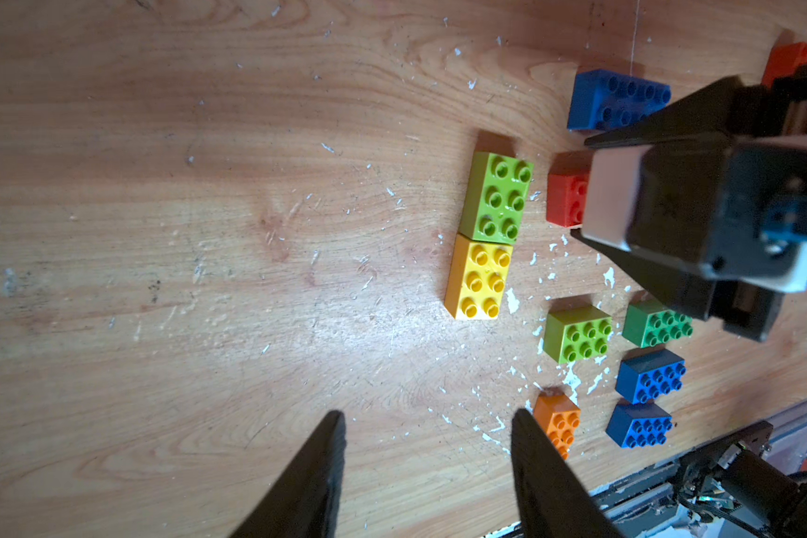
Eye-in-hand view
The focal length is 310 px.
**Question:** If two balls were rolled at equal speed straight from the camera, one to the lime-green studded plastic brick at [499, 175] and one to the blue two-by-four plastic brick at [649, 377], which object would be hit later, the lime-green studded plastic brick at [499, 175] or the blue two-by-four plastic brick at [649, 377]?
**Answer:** the blue two-by-four plastic brick

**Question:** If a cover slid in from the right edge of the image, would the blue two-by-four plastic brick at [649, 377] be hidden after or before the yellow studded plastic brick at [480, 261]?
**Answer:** before

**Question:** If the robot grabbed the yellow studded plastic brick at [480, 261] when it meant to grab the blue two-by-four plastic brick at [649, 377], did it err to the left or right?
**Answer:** left

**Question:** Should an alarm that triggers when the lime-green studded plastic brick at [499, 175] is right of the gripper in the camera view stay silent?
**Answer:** no

